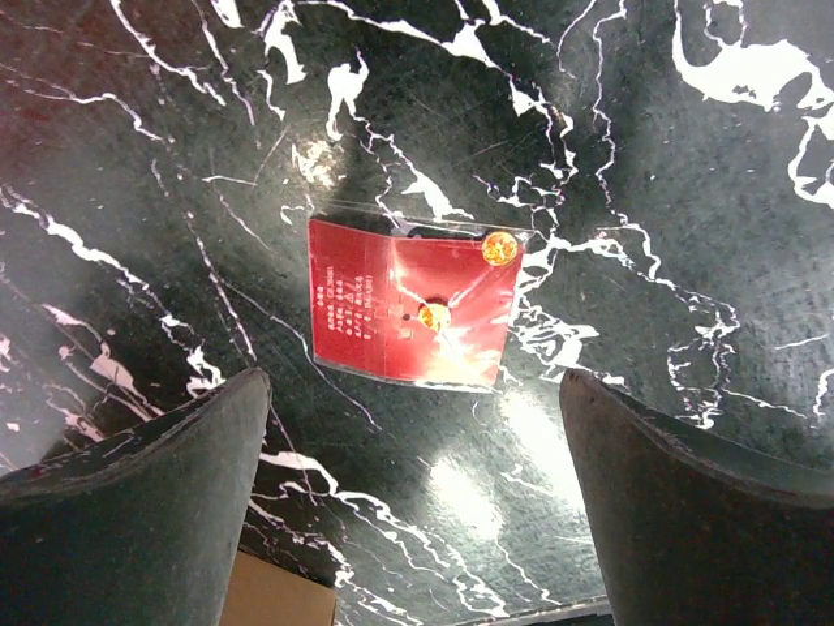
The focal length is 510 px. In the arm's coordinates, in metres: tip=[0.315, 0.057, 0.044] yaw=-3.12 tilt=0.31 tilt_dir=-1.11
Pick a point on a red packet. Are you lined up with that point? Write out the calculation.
Red packet: at (412, 296)
Going straight down, the gripper lands at: (430, 322)
Error right in the image: about -0.006 m
Error up in the image: about 0.010 m
Image right, in the arm's axes = (cos(yaw), sin(yaw)) = (cos(-3.12), sin(-3.12)) = (-1.000, -0.022)
Image up, in the arm's axes = (-sin(yaw), cos(yaw)) = (0.022, -1.000)
Move = error right * image right + error up * image up = -0.006 * (-1.000, -0.022) + 0.010 * (0.022, -1.000) = (0.006, -0.010) m
Goal = tip + move = (0.315, 0.057) + (0.006, -0.010) = (0.321, 0.047) m
Distance to move = sqrt(0.006^2 + (-0.010)^2) = 0.012 m
Lined up (within 0.02 m)? 0.012 < 0.02, so yes
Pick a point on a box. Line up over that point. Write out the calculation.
Box: at (267, 596)
Going straight down, the gripper lands at: (430, 322)
Error right in the image: about -0.090 m
Error up in the image: about -0.187 m
Image right, in the arm's axes = (cos(yaw), sin(yaw)) = (cos(-3.12), sin(-3.12)) = (-1.000, -0.022)
Image up, in the arm's axes = (-sin(yaw), cos(yaw)) = (0.022, -1.000)
Move = error right * image right + error up * image up = -0.090 * (-1.000, -0.022) + (-0.187) * (0.022, -1.000) = (0.086, 0.189) m
Goal = tip + move = (0.315, 0.057) + (0.086, 0.189) = (0.401, 0.246) m
Distance to move = sqrt(0.086^2 + 0.189^2) = 0.208 m
Already lined up (within 0.02 m)? 0.208 >= 0.02, so no
